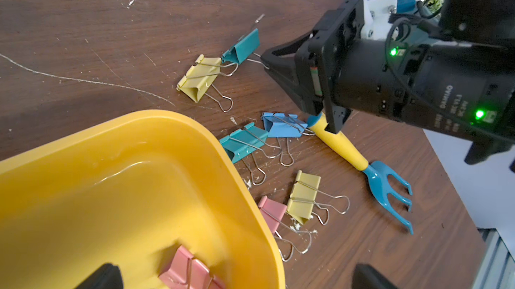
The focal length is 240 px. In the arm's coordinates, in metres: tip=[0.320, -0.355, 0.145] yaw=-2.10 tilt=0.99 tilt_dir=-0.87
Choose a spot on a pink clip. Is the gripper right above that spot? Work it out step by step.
Pink clip: pixel (190, 282)
Going straight down, the gripper lands at: (165, 258)
Offset right in the picture ≈ 0.019 m
Offset up in the picture ≈ -0.016 m
Picture right, in the arm's axes = (cos(yaw), sin(yaw)) = (cos(-2.10), sin(-2.10)) = (-0.505, -0.863)
Picture up, in the arm's axes = (-sin(yaw), cos(yaw)) = (0.863, -0.505)
Move = offset right × picture right + offset up × picture up = 0.019 × (-0.505, -0.863) + (-0.016) × (0.863, -0.505) = (-0.023, -0.008) m
Goal = tip + move = (0.320, -0.355) + (-0.023, -0.008) = (0.297, -0.363) m
Length of the move = √((-0.023)² + (-0.008)²) = 0.024 m
Lined up (within 0.02 m)? 0.024 ≥ 0.02, so no
